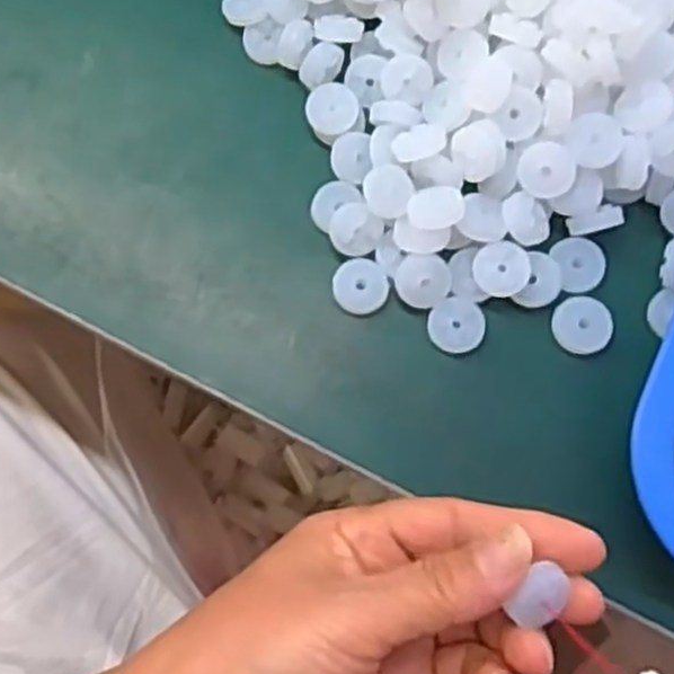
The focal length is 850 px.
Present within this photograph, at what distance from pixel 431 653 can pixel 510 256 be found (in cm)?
14.0

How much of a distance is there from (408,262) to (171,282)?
0.302 ft

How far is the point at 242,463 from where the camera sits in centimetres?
74.1

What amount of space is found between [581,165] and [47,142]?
213 millimetres

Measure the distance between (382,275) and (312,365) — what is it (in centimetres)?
4.4

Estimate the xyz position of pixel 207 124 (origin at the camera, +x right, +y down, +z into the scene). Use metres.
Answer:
(-0.055, -0.090, 0.347)

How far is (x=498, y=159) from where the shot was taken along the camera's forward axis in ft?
1.04

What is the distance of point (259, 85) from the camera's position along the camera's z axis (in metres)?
0.35

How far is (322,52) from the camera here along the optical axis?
33.7 cm

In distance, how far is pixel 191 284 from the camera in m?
0.33

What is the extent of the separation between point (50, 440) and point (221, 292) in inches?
10.65

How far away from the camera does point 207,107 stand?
34.8cm

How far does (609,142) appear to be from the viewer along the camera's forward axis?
0.32 m

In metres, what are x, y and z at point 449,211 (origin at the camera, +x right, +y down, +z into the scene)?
(0.041, -0.049, 0.320)

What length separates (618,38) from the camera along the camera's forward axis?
30.6 cm

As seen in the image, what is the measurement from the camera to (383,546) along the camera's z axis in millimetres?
282

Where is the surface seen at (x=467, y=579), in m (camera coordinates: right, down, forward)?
(0.036, 0.068, 0.258)

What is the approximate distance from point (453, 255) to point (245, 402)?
9.8cm
